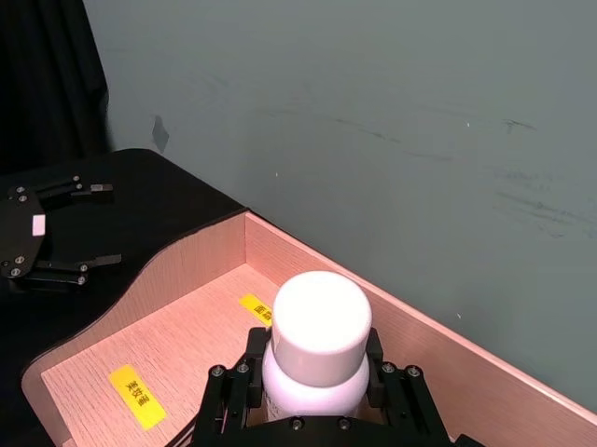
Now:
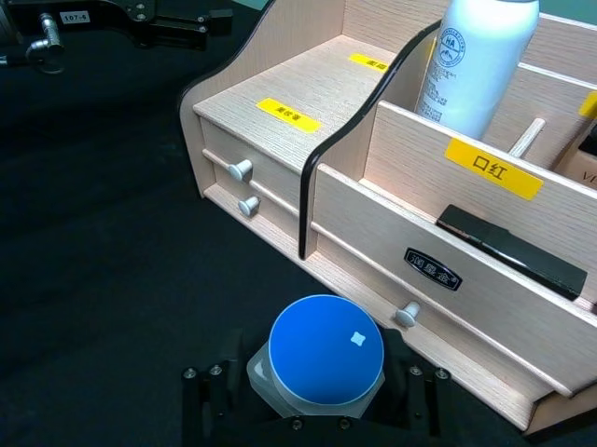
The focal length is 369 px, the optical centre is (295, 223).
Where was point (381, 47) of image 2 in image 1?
[277, 283]
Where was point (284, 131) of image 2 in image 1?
[118, 426]
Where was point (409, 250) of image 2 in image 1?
out of view
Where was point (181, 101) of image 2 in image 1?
[24, 373]
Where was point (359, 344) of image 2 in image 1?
out of view
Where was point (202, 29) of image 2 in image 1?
[82, 280]
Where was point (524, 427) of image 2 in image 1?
out of view
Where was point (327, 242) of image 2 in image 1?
out of view
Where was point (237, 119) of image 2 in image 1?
[77, 400]
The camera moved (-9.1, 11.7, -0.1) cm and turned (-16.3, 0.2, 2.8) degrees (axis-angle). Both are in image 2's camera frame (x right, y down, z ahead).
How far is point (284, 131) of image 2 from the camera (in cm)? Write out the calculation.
Match in image 1: (118, 426)
Lens distortion: small
Without the rotation = (118, 426) rotated by (16.3, -0.2, -2.8) degrees = (142, 312)
Disparity in y = 312 - 131 = 181 px
Pixels from centre = 312 - 223 = 89 px
Depth = (focal length * move down - pixels from centre * move ahead) / disparity = (369 * 11.7 - 89 * (-0.1)) / 181 = (4317.3 - (-8.9)) / 181 = 4326.2 / 181 = 23.9 cm
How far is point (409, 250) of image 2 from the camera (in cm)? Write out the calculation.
Match in image 1: out of view, so can't triangulate
Depth by eye: about 18.8 cm
